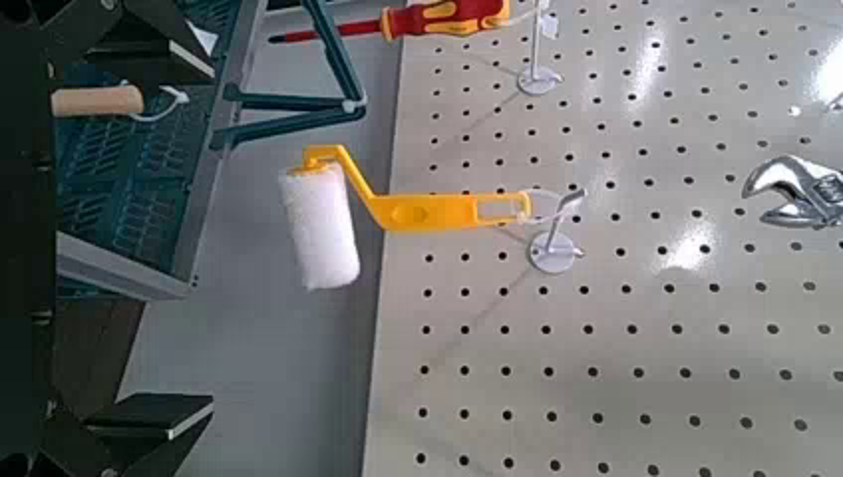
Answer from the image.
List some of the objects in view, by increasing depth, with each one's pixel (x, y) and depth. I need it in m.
silver adjustable wrench: [814, 193]; 0.220 m
yellow paint roller: [321, 225]; 0.271 m
white pegboard: [692, 336]; 0.285 m
wooden handle: [118, 100]; 0.299 m
white pegboard hook: [553, 251]; 0.323 m
teal metal bracket: [311, 112]; 0.325 m
teal plastic basket: [124, 183]; 0.330 m
white pegboard hook: [535, 80]; 0.394 m

